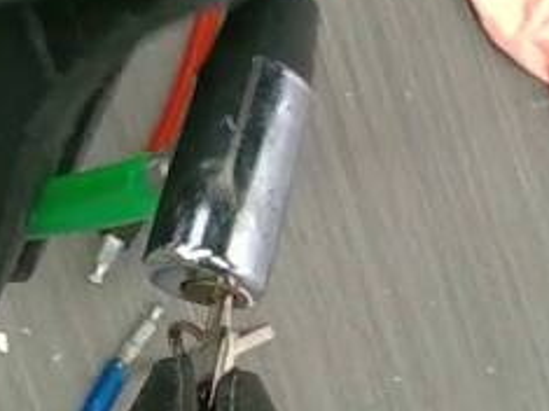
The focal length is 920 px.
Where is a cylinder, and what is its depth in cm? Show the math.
Location: (220, 216)
Edges: (183, 129), (296, 157)
Span in pixels = sqrt((296 - 183)**2 + (157 - 129)**2) = 116 px
Real span ~ 2.0 cm
Distance from the camera = focal length * real span / span in pixels = 920 * 2.0 / 116 = 15.9 cm
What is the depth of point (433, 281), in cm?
49.3
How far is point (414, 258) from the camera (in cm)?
49.0
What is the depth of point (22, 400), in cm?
41.2
